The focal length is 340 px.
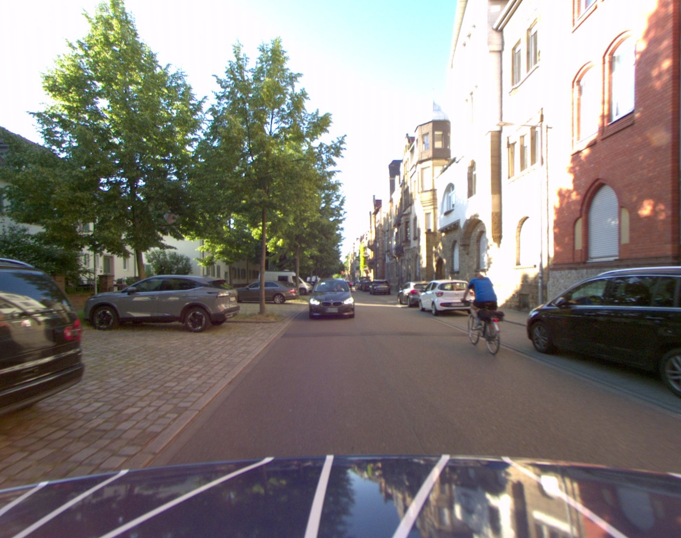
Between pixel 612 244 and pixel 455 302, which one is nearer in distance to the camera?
pixel 612 244

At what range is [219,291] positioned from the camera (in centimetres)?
988

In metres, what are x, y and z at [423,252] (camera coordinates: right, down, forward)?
(7.36, -1.41, 30.85)

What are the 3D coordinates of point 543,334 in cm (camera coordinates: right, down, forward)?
(406, 131, 690)

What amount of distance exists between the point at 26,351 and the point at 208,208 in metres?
10.1

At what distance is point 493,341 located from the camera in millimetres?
6563

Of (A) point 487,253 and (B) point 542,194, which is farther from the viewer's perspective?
(A) point 487,253

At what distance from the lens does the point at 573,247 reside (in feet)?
36.6

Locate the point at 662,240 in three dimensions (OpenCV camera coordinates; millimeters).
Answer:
(7444, -643, 8185)

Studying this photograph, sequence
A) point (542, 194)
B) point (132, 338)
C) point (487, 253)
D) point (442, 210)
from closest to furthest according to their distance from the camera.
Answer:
point (132, 338)
point (542, 194)
point (487, 253)
point (442, 210)

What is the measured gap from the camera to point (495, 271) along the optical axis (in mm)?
17098

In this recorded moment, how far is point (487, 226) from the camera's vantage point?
16.9 metres

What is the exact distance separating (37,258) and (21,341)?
1624 centimetres

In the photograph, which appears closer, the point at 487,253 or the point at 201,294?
the point at 201,294

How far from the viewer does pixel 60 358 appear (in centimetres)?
347

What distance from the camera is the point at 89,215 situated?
11923mm

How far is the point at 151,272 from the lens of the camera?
106 feet

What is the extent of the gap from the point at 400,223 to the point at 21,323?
38260 mm

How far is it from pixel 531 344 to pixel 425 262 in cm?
2304

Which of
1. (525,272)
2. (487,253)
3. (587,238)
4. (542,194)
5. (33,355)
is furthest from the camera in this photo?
(487,253)

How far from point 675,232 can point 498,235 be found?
8.51 metres

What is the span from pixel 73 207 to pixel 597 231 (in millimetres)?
16861

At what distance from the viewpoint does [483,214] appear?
17.4m
